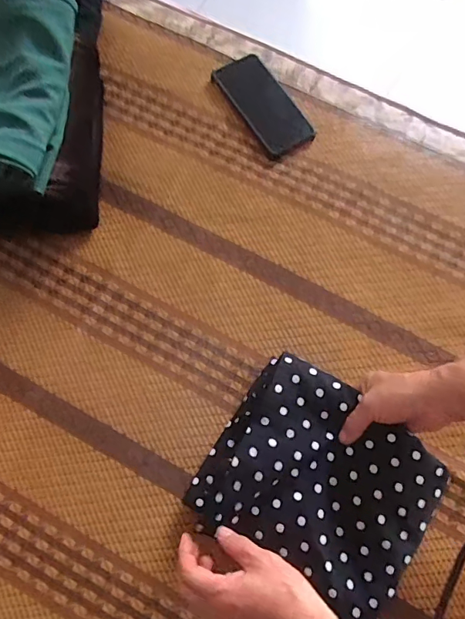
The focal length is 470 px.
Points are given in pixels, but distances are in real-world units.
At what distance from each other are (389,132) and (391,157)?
0.150ft

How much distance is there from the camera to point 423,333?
1.947 ft

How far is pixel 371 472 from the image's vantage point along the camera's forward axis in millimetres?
480

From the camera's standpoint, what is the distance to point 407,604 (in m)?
0.483

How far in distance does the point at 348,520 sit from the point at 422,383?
0.168 meters

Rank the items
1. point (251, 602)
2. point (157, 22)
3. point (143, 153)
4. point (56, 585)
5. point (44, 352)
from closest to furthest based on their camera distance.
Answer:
point (251, 602) → point (56, 585) → point (44, 352) → point (143, 153) → point (157, 22)

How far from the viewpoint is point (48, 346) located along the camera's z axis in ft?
1.867

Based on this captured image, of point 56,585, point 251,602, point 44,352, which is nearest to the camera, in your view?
point 251,602

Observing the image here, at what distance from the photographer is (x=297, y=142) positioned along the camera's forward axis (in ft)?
2.229

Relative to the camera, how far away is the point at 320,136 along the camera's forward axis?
27.05 inches

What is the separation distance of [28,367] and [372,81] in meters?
2.150

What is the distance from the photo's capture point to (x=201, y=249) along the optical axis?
618 mm

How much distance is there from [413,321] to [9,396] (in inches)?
19.94

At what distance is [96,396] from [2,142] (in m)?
0.293

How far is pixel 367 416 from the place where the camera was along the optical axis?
1.537 feet

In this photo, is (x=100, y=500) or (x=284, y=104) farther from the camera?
(x=284, y=104)

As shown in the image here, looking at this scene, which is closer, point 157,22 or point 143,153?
point 143,153

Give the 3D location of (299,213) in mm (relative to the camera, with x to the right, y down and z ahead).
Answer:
(89, -126, 638)

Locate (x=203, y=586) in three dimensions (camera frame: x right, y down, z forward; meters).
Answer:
(-0.025, 0.242, 0.389)

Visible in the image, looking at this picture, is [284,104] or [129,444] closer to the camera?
[129,444]

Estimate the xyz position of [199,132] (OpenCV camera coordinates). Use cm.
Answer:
(-4.8, -24.8, 68.0)

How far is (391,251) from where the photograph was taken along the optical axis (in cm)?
62.5

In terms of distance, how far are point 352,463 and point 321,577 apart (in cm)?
11.7
